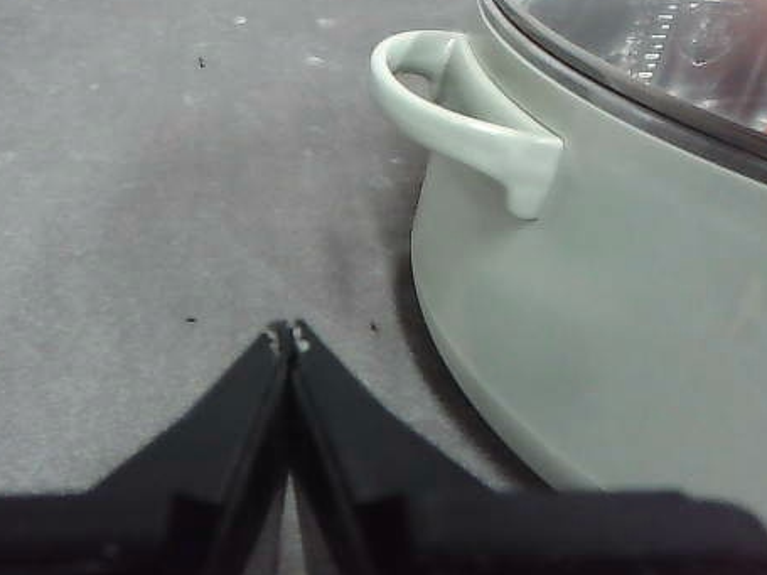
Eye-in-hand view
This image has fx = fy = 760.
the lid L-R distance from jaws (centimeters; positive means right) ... 16.3
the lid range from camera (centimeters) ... 31.8
